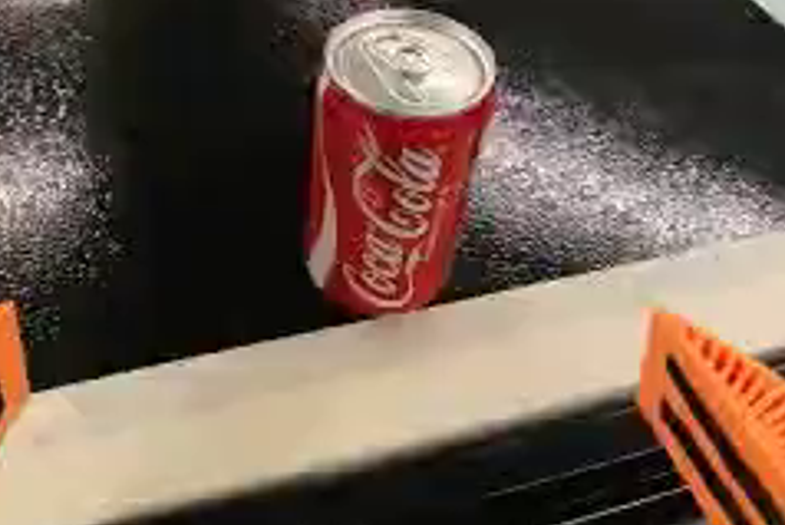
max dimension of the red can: 11 centimetres
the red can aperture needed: 5 centimetres
